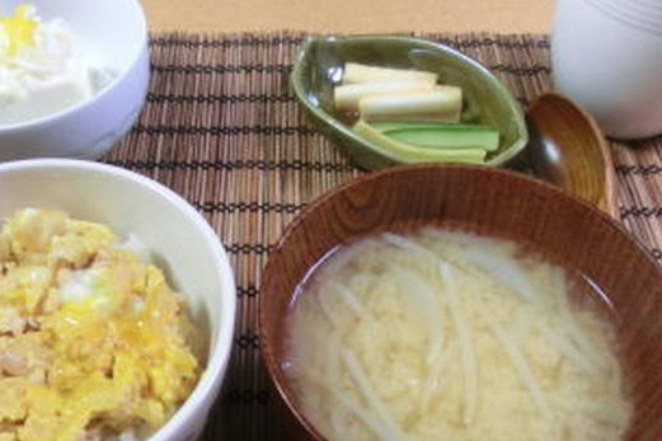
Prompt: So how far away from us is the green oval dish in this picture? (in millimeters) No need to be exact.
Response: Roughly 474 mm from the viewpoint.

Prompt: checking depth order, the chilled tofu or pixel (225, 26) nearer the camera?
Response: Pretty sure it's the chilled tofu.

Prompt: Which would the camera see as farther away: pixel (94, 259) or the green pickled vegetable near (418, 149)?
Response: That's the green pickled vegetable near (418, 149).

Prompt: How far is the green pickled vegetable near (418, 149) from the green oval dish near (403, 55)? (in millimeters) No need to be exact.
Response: It's about 55 mm.

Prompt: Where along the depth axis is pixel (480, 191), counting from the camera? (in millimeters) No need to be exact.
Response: About 380 mm.

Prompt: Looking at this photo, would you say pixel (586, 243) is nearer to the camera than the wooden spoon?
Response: yes

